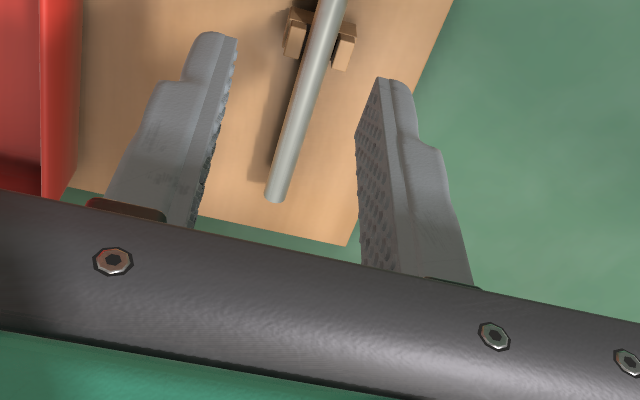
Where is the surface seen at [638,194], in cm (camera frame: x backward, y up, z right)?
(-28.8, 0.3, 15.6)

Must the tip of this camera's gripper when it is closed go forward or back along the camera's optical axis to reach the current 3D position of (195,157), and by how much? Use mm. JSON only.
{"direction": "back", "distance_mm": 51}

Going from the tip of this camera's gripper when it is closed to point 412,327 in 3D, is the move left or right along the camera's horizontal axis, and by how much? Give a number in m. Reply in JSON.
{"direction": "right", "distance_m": 0.018}

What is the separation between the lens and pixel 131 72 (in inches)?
9.45

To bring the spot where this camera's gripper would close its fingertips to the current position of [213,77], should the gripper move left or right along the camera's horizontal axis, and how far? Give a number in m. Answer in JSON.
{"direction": "left", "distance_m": 0.019}

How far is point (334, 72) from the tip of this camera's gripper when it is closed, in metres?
0.08

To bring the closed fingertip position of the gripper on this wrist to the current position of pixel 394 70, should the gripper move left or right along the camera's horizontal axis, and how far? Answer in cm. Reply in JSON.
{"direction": "right", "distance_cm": 3.6}

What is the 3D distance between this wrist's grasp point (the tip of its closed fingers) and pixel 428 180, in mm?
53

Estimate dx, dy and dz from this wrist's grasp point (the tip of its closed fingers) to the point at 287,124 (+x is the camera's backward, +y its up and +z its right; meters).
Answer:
(-0.069, -0.001, -0.007)

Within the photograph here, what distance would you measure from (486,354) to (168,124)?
0.241 feet

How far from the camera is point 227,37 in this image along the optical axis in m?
0.15

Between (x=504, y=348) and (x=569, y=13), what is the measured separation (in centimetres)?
19.3

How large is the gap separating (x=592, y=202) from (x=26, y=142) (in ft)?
0.88

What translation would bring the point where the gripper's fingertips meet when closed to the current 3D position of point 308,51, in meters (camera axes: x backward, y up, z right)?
(-0.049, 0.023, 0.001)

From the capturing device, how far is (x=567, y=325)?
0.09 metres

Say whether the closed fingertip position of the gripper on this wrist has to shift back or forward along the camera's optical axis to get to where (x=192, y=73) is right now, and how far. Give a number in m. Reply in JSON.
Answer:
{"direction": "back", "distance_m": 0.029}

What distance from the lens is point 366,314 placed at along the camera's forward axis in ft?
0.25

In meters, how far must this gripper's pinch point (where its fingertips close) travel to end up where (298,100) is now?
0.06

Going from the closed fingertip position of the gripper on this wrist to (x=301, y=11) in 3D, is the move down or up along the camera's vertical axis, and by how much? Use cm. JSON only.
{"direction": "up", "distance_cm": 4.0}

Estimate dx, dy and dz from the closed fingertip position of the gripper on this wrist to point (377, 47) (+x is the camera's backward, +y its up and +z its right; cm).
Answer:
(-6.9, 2.9, 2.8)
